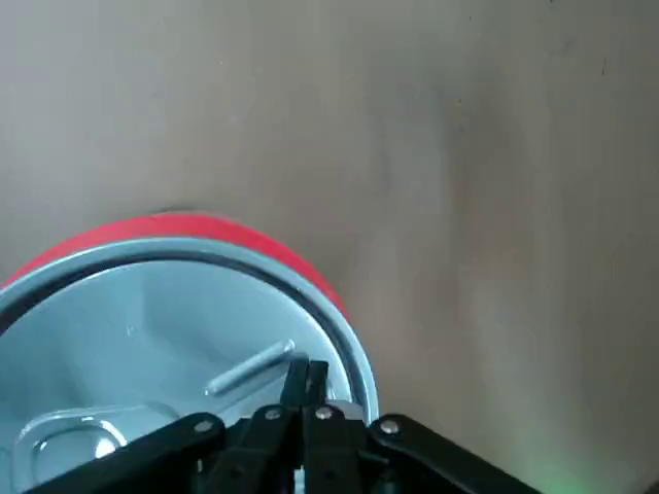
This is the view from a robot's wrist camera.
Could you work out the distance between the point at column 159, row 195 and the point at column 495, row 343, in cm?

36.9 cm

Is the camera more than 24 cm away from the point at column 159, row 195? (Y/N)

Y

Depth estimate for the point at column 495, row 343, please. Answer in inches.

17.1 in

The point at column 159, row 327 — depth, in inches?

6.0 in

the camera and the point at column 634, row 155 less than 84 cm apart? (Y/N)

Y

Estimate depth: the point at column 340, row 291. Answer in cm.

37.9 cm

